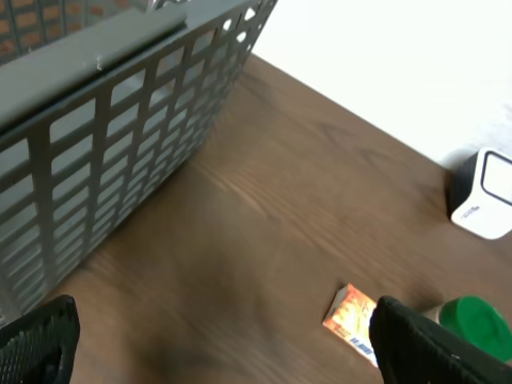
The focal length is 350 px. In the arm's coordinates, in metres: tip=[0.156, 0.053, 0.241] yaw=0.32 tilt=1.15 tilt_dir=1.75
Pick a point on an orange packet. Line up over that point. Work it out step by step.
Orange packet: at (349, 316)
Spot straight below the gripper: below the picture
Error right in the picture ≈ 0.210 m
Error up in the picture ≈ 0.094 m
Picture right, in the arm's axes = (cos(yaw), sin(yaw)) = (cos(0.32), sin(0.32)) = (0.949, 0.315)
Picture up, in the arm's axes = (-sin(yaw), cos(yaw)) = (-0.315, 0.949)
Move = error right × picture right + error up × picture up = 0.210 × (0.949, 0.315) + 0.094 × (-0.315, 0.949) = (0.170, 0.155) m
Target = tip + move = (0.156, 0.053) + (0.170, 0.155) = (0.326, 0.208) m
Length of the move = √(0.170² + 0.155²) = 0.230 m
Already lined up (within 0.02 m)? 0.230 ≥ 0.02, so no
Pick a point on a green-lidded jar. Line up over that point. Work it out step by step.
Green-lidded jar: at (467, 315)
Spot straight below the gripper: below the picture
Error right in the picture ≈ 0.310 m
Error up in the picture ≈ 0.087 m
Picture right, in the arm's axes = (cos(yaw), sin(yaw)) = (cos(0.32), sin(0.32)) = (0.949, 0.315)
Picture up, in the arm's axes = (-sin(yaw), cos(yaw)) = (-0.315, 0.949)
Move = error right × picture right + error up × picture up = 0.310 × (0.949, 0.315) + 0.087 × (-0.315, 0.949) = (0.267, 0.180) m
Target = tip + move = (0.156, 0.053) + (0.267, 0.180) = (0.423, 0.233) m
Length of the move = √(0.267² + 0.180²) = 0.322 m
Already lined up (within 0.02 m)? 0.322 ≥ 0.02, so no
